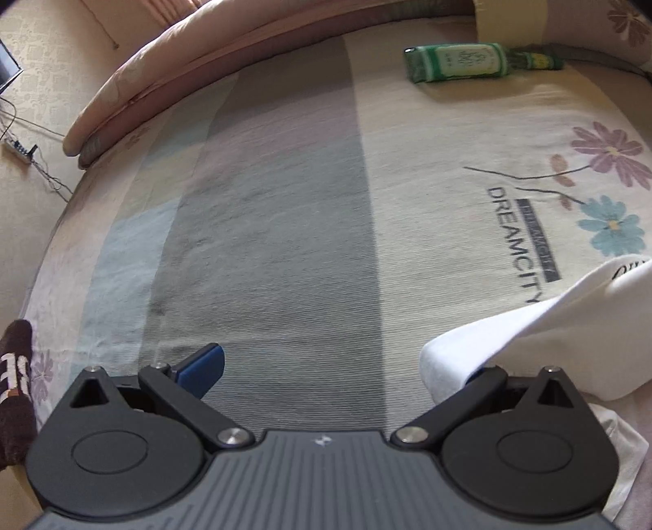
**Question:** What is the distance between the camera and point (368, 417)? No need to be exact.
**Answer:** 169mm

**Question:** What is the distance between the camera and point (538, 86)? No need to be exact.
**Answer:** 252mm

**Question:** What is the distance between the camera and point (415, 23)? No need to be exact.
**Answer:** 433mm

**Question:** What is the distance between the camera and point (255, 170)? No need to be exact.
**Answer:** 327mm

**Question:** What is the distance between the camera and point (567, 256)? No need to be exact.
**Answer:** 169mm

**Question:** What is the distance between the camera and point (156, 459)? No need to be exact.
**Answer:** 45mm

